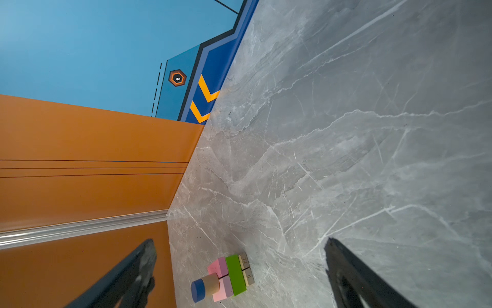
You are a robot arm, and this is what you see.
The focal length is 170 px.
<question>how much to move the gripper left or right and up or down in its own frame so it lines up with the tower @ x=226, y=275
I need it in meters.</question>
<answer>Left 0.025 m; down 0.260 m</answer>
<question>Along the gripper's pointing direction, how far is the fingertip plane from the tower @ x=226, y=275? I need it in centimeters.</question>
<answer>13.1 cm</answer>
